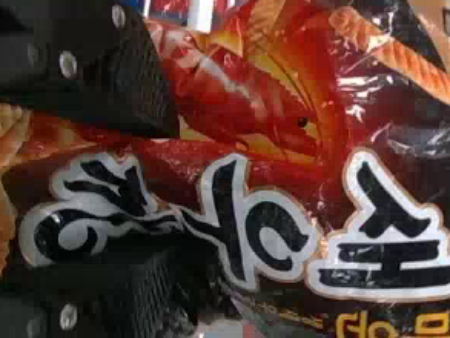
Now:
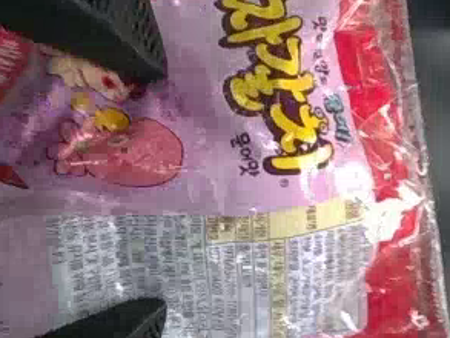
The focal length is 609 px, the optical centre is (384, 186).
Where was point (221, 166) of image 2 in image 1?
out of view
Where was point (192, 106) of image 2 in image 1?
out of view
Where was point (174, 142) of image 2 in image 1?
out of view
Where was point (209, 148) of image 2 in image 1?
out of view
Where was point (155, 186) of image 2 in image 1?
out of view
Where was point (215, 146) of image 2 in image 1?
out of view
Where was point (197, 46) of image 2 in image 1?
out of view
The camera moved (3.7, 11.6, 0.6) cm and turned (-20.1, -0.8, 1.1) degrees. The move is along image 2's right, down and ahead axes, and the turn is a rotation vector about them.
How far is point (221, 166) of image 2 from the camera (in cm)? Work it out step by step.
Match in image 1: out of view, so can't triangulate
Estimated depth ≈ 15.2 cm
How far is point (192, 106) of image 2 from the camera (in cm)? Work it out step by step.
Match in image 1: out of view, so can't triangulate
Estimated depth ≈ 15.3 cm
